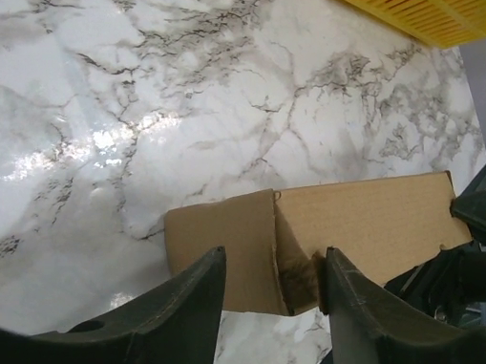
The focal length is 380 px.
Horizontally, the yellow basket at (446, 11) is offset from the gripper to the right.
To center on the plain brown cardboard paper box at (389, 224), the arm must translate right.
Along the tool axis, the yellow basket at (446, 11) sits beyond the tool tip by 33 cm.
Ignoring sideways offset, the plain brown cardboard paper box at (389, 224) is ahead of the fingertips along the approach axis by 4 cm.
